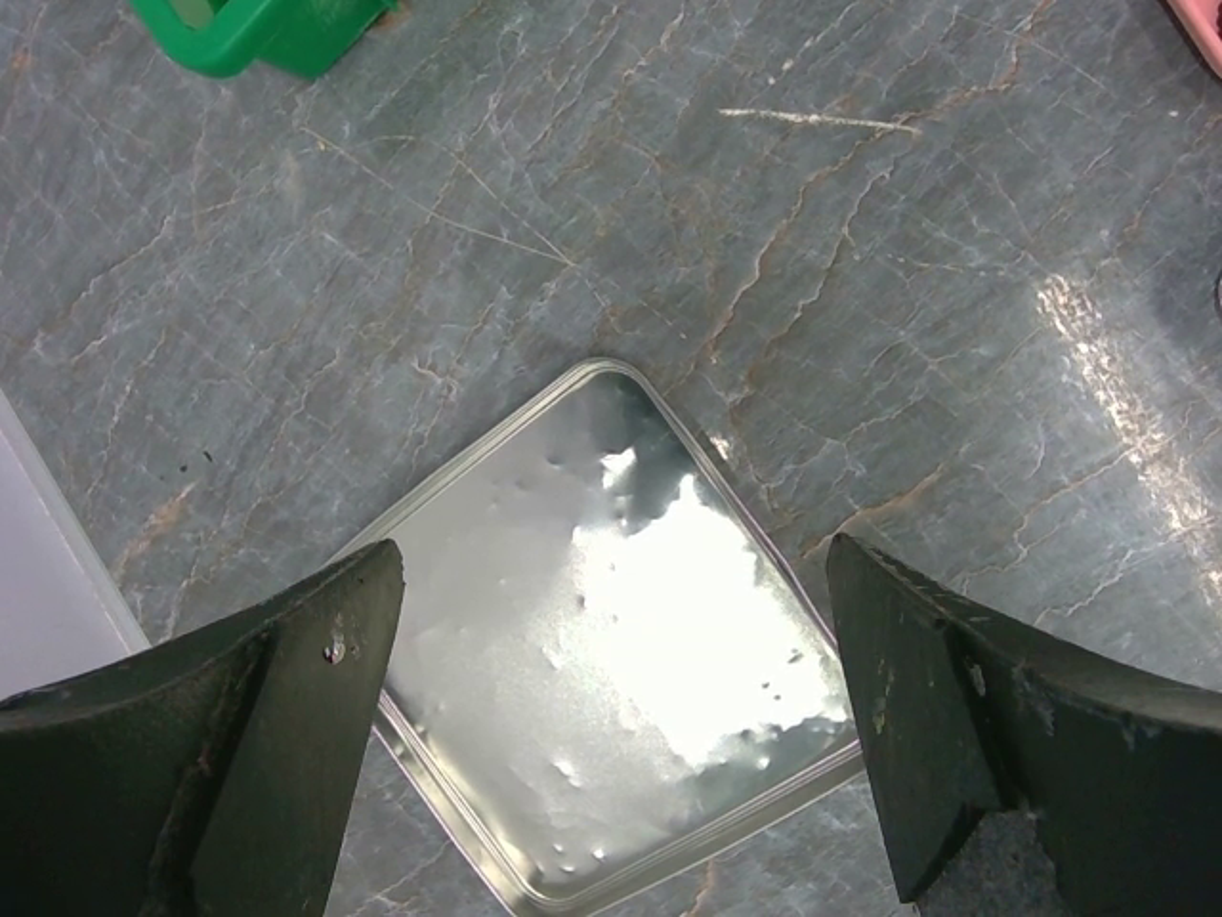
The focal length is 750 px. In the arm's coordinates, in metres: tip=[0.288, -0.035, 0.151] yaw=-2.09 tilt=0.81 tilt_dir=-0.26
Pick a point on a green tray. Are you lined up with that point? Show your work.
Green tray: pixel (214, 37)
Spot straight below the gripper: (712, 472)
Offset right in the picture ≈ -0.151 m
Offset up in the picture ≈ 0.145 m
Picture right, in the arm's axes = (cos(yaw), sin(yaw)) = (cos(-2.09), sin(-2.09)) = (-0.496, -0.868)
Picture up, in the arm's axes = (-sin(yaw), cos(yaw)) = (0.868, -0.496)
Move = offset right · picture right + offset up · picture up = -0.151 · (-0.496, -0.868) + 0.145 · (0.868, -0.496) = (0.201, 0.059) m
Goal = tip + move = (0.288, -0.035) + (0.201, 0.059) = (0.489, 0.024) m
Length of the move = √(0.201² + 0.059²) = 0.209 m
Lined up (within 0.02 m)? 0.209 ≥ 0.02, so no
